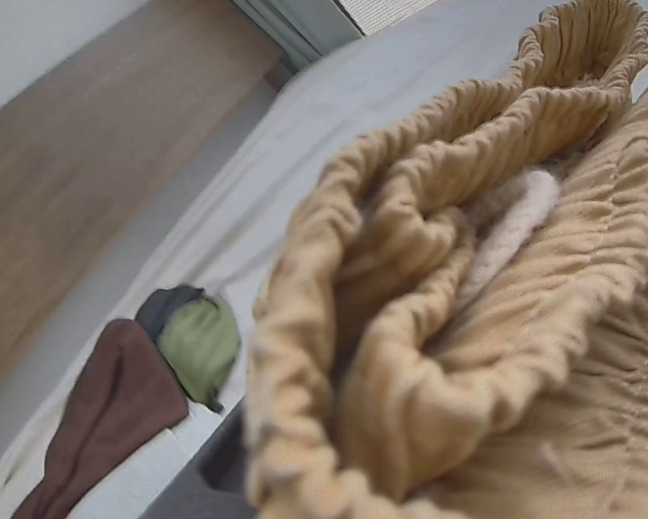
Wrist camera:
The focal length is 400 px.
So how far away from us is point (198, 318) in this picture? Measure in cm.
Answer: around 44.7 cm
Based on this photo, what's the distance between point (198, 318) and point (149, 333)? Measure in cm.
Answer: around 8.1 cm
Find how much deeper point (1, 309) is than point (149, 333) in this image. Measure in cm.
Answer: around 23.0 cm
Depth reading at point (259, 138)? Measure in cm.
Answer: around 95.7 cm
How far is point (58, 400) from me, looking through this camera? Measure in cm.
Answer: around 66.5 cm
Estimate, in the real 3D scene, the distance from point (21, 341) to point (58, 400). Measure in cm.
Answer: around 17.0 cm
How far do you reckon point (1, 309) is from point (259, 138)? Measure in cm.
Answer: around 69.4 cm
Can you tell how far point (21, 341) is from the camera? Measure in cm.
Answer: around 72.8 cm
